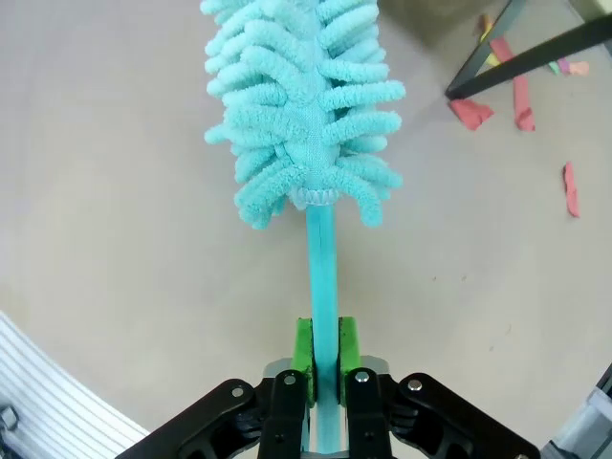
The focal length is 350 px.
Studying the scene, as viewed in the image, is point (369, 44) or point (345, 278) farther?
point (345, 278)

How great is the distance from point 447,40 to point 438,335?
0.784ft

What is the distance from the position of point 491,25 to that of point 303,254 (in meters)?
0.250

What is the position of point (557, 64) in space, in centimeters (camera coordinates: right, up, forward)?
(23.5, 16.1, 23.0)

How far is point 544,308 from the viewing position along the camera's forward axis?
0.882ft

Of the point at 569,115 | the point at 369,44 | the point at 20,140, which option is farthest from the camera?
the point at 569,115

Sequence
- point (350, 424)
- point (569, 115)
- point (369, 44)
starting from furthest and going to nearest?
point (569, 115)
point (369, 44)
point (350, 424)

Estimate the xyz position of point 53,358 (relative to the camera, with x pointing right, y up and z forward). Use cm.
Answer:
(-23.8, -11.5, 25.1)

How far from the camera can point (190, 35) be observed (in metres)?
0.213

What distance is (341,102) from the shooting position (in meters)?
0.098

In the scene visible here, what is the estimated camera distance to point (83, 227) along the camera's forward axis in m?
0.232

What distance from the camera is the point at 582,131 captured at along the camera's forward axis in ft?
0.794

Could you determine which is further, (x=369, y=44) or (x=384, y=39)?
(x=384, y=39)

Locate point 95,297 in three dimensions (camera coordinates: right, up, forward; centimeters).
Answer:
(-17.1, -4.9, 24.2)

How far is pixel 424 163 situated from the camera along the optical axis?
0.239 meters

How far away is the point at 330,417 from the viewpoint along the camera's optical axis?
0.394ft

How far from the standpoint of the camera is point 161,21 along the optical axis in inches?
8.22

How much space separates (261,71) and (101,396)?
0.312m

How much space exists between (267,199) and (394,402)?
7.4cm

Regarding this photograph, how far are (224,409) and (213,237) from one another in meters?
0.163

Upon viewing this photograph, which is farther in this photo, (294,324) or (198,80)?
(294,324)

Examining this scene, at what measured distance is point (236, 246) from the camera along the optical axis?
0.793 ft

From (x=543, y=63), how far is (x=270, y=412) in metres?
0.189
